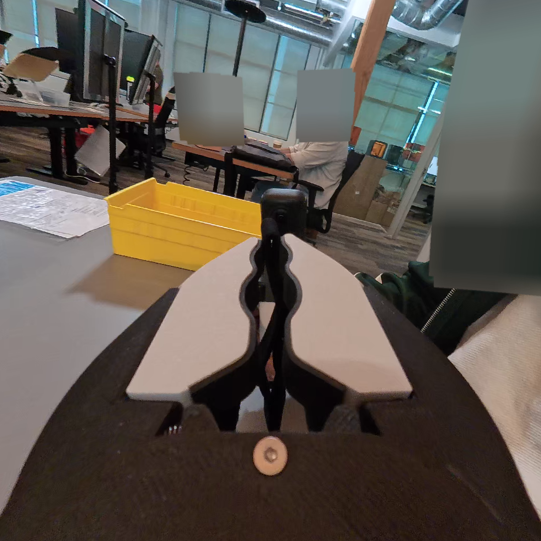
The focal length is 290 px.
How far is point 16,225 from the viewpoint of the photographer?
523 millimetres

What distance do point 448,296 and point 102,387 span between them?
1.200ft

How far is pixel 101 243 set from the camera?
0.539 metres

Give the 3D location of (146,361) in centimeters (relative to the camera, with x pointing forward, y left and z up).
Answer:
(7.2, 3.0, -2.2)

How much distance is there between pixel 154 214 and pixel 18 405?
0.297 m

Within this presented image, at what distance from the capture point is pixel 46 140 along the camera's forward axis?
4.136m

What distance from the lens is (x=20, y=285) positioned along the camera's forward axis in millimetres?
390

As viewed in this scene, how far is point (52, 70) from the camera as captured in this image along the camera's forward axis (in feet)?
7.092

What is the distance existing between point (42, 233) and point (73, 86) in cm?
435.0

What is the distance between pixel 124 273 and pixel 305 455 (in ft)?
1.599

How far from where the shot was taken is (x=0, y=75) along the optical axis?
2.243 meters

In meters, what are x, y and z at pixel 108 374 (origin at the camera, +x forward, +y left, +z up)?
(0.070, 0.038, -0.025)

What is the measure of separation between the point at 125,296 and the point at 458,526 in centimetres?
44.7

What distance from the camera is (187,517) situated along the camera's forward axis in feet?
0.146

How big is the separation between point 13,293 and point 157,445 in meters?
0.447

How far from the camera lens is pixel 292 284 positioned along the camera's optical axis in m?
0.098

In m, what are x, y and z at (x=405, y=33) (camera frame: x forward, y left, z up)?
(3.393, -1.662, 2.912)

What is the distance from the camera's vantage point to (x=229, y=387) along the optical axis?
0.231 feet
